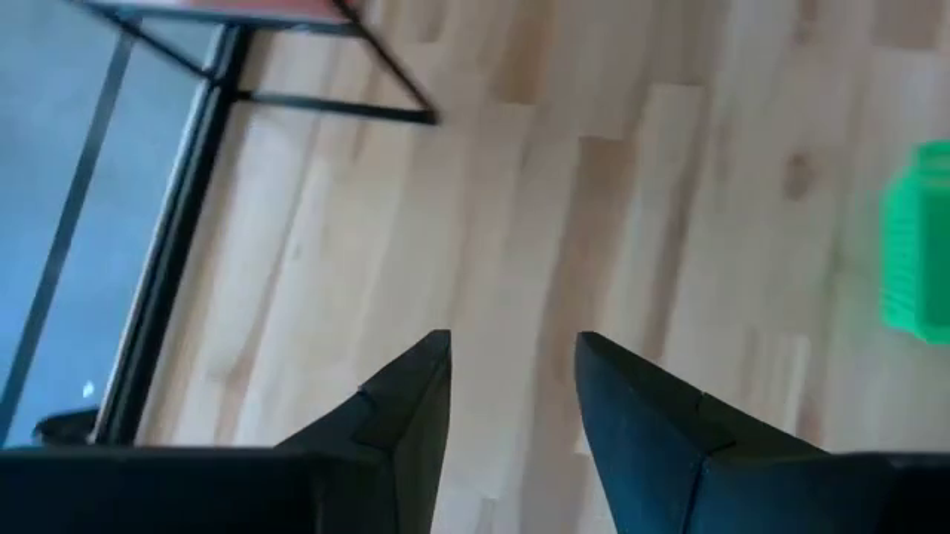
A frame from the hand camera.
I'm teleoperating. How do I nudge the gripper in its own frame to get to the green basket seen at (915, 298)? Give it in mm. 227 right, then 47 down, then 143 forward
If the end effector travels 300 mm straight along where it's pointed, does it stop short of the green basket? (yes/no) no
